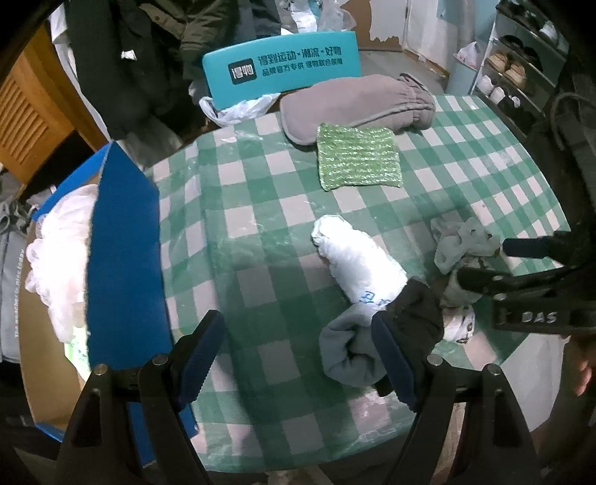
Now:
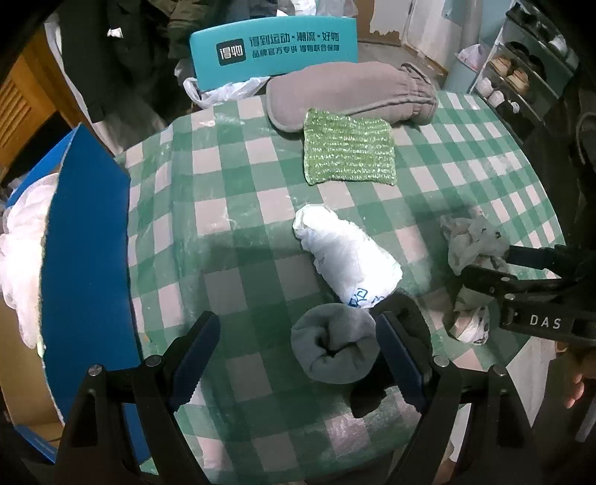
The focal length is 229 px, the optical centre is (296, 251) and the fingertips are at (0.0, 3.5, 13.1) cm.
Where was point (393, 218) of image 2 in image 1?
[402, 217]
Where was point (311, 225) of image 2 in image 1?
[326, 234]
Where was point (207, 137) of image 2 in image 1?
[230, 152]
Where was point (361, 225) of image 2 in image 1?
[372, 227]
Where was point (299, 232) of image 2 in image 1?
[317, 240]
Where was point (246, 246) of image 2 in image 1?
[273, 246]
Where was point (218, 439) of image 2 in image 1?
[248, 424]
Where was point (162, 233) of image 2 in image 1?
[195, 238]
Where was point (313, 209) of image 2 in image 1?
[328, 219]
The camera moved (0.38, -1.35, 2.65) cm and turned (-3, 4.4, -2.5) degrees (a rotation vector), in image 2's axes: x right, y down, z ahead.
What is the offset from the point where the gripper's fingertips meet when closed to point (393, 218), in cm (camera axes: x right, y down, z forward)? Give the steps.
Same point in image 1: (402, 217)
Lens distortion: small
Corrected for the turn = (402, 217) rotated by (3, -4.4, 2.5) degrees = (384, 210)
Disparity in x = 384 − 393 = -9 px, too small to triangulate
Depth by eye ≈ 21.5 cm
Right of the camera ≈ 9.8 cm
Down from the camera ≈ -3.3 cm
From the fingertips = (right, down, depth) − fingertips = (9.8, -3.3, 21.5) − (0.0, 3.5, 13.1) = (9.8, -6.8, 8.4) cm
Between the fingers? no
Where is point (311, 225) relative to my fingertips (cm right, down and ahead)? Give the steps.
Same point in image 1: (326, 234)
Lens distortion: small
Corrected for the turn = (326, 234) rotated by (3, -4.4, 2.5) degrees = (309, 223)
Disparity in x = 309 − 311 = -2 px, too small to triangulate
Depth by eye ≈ 16.8 cm
Right of the camera = (x − centre x) × depth ÷ focal length = (311 − 296) × 16.8 ÷ 229 = 1.1 cm
Down from the camera = (y − centre y) × depth ÷ focal length = (225 − 251) × 16.8 ÷ 229 = -1.9 cm
From the fingertips = (right, down, depth) − fingertips = (1.1, -1.9, 16.8) − (0.0, 3.5, 13.1) = (1.1, -5.4, 3.7) cm
Between the fingers? no
